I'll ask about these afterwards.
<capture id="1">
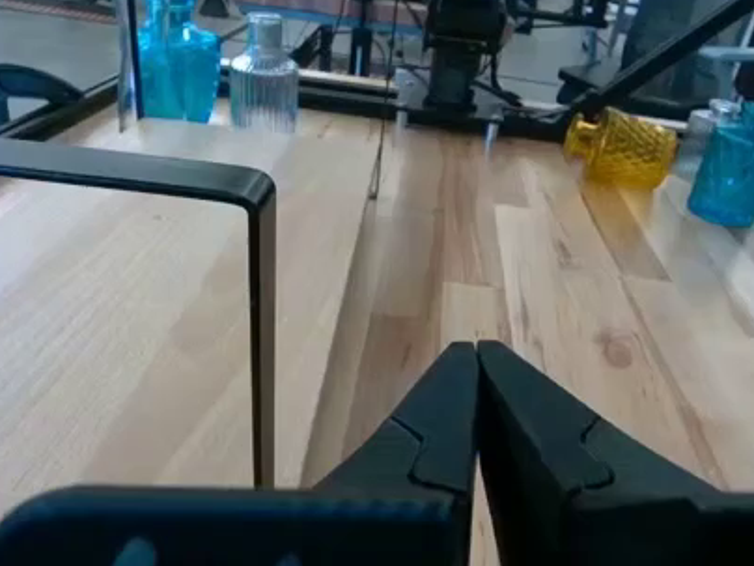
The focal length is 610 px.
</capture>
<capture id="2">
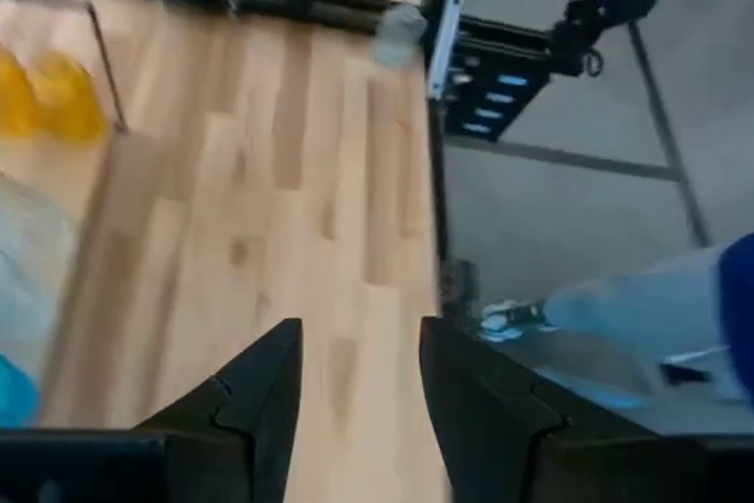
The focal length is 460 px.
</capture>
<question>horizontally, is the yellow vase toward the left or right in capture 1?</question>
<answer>Right.</answer>
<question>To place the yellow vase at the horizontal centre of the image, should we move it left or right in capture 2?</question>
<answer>Right.</answer>
